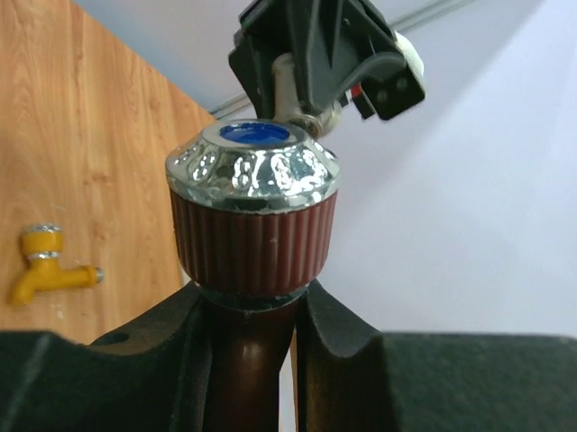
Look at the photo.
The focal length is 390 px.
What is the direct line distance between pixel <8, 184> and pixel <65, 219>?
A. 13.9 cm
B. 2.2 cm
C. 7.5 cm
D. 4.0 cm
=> C.
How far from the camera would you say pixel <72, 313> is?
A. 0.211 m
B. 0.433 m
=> B.
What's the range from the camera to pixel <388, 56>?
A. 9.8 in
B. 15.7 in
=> A.
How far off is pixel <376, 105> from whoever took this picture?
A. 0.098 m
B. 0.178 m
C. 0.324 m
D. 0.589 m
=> C.
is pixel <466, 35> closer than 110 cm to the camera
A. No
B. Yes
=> B.
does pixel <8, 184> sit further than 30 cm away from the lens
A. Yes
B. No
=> A.
